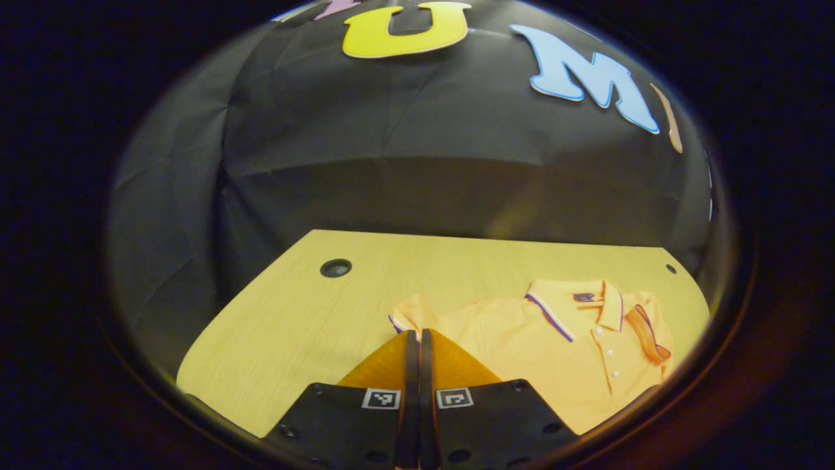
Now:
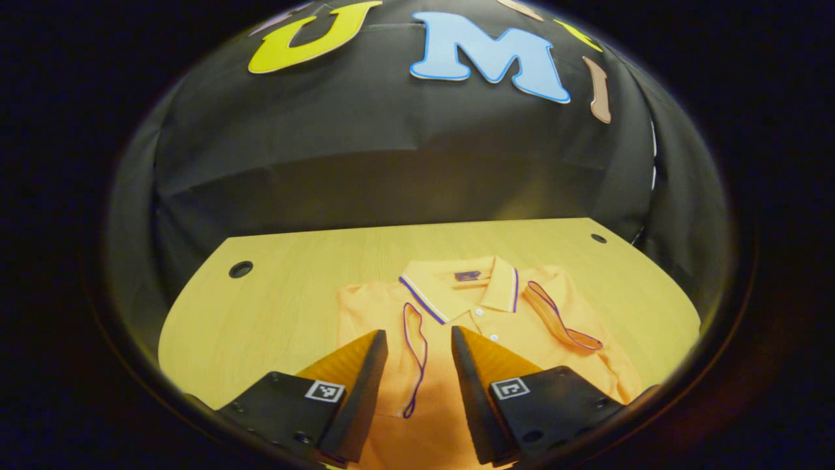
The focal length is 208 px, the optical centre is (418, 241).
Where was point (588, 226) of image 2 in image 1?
[663, 256]
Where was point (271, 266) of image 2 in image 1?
[374, 268]
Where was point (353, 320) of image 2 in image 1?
[487, 334]
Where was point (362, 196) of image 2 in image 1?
[480, 205]
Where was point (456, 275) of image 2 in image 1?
[575, 296]
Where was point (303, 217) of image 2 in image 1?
[410, 219]
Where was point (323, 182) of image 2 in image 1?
[440, 185]
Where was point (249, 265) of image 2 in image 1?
[346, 264]
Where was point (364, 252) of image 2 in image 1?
[484, 264]
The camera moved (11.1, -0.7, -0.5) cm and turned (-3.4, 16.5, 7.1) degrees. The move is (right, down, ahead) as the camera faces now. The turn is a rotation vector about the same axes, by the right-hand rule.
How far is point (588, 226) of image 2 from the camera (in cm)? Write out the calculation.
Same point in image 1: (663, 256)
Lens distortion: too large to triangulate
Depth by eye ≈ 48.7 cm
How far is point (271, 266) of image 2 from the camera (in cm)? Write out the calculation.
Same point in image 1: (374, 268)
Lens distortion: too large to triangulate
Depth by eye ≈ 31.2 cm
